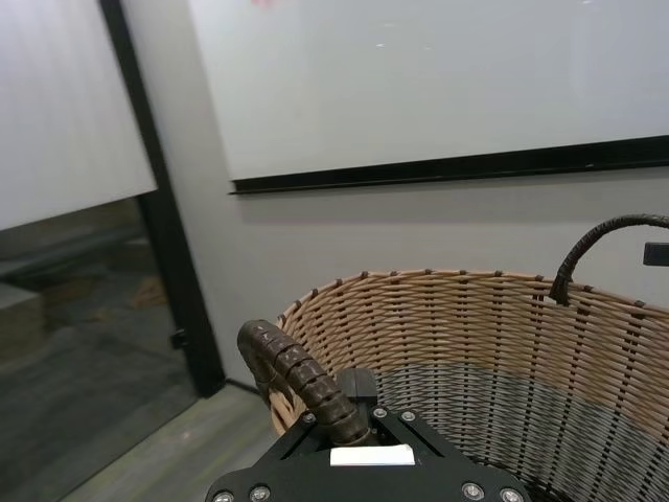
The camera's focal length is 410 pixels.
- Distance from the white board at (x=417, y=84) to the spot at (x=496, y=19)? A rough figure will do.
- approximately 0.2 m
- What distance separates the spot at (x=499, y=90) from the camera? A rough figure will do.
- approximately 1.0 m
- Is the white board at (x=417, y=84) or the spot at (x=141, y=335) the nearer one?
- the white board at (x=417, y=84)
- Tell me the distance from the viewpoint to the spot at (x=496, y=19). A rough figure will do.
- approximately 0.9 m
